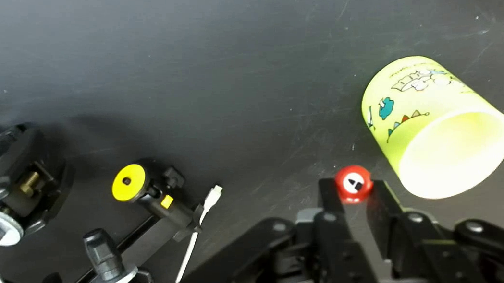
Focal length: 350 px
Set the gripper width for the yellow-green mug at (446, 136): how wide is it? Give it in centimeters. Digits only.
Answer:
8.5
